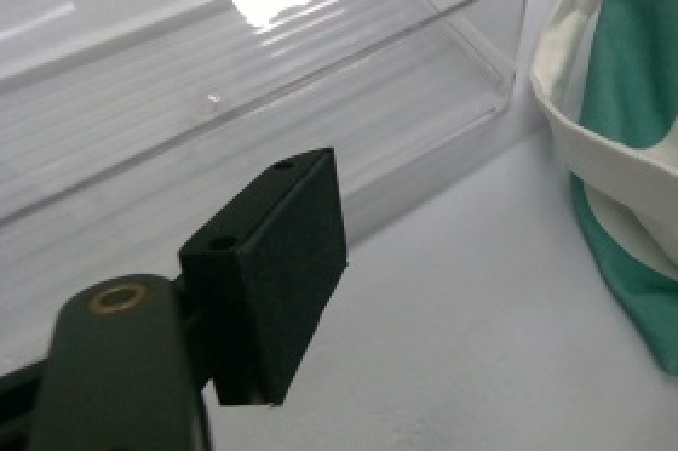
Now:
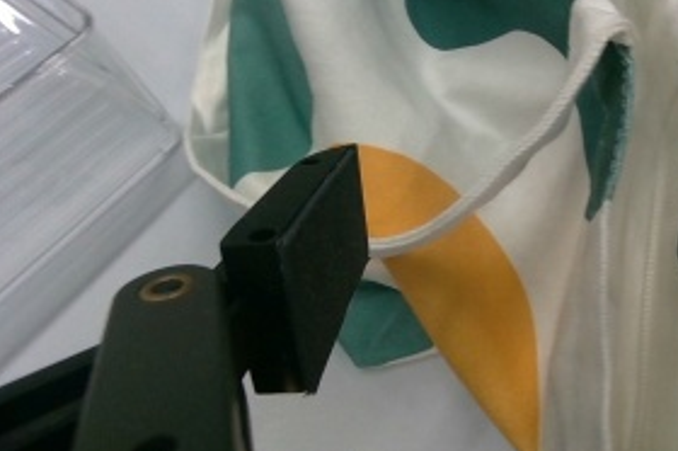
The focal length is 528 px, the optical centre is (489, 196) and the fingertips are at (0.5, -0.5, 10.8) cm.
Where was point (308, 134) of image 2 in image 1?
[668, 120]
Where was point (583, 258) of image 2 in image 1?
out of view
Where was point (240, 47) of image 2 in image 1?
[610, 30]
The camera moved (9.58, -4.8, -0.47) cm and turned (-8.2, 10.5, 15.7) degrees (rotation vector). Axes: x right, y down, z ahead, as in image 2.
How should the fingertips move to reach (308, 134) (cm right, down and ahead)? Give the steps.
Same point in image 1: (668, 120)
Lens distortion: small
Without the rotation = (668, 120) rotated by (8.2, -10.5, -15.7) degrees = (534, 13)
Disparity in x = 534 − 308 = 226 px
Pixels from centre = 534 − 489 = 45 px
Depth = (focal length × move right − pixels from centre × move ahead) / disparity = (528 × 9.58 − 45 × (-0.47)) / 226 = (5058.24 − (-21.15)) / 226 = 5079.39 / 226 = 22.5 cm
Right of the camera = (x − centre x) × depth / focal length = (308 − 489) × 22.5 / 528 = -7.7 cm
Down from the camera = (y − centre y) × depth / focal length = (134 − 196) × 22.5 / 528 = -2.6 cm
From the fingertips = (right, down, depth) − fingertips = (-7.7, -2.6, 22.5) − (0.5, -0.5, 10.8) = (-8.2, -2.1, 11.7) cm
If I closed now, would that point be between the fingertips? no
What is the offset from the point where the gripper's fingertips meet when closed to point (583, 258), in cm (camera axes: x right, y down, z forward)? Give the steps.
Same point in image 1: out of view, so can't triangulate
Depth ≈ 15.5 cm
Right of the camera = (x − centre x) × depth / focal length = (583 − 489) × 15.5 / 528 = 2.8 cm
Down from the camera = (y − centre y) × depth / focal length = (258 − 196) × 15.5 / 528 = 1.8 cm
From the fingertips = (right, down, depth) − fingertips = (2.8, 1.8, 15.5) − (0.5, -0.5, 10.8) = (2.3, 2.3, 4.7) cm
If I closed now, would that point be between the fingertips? no
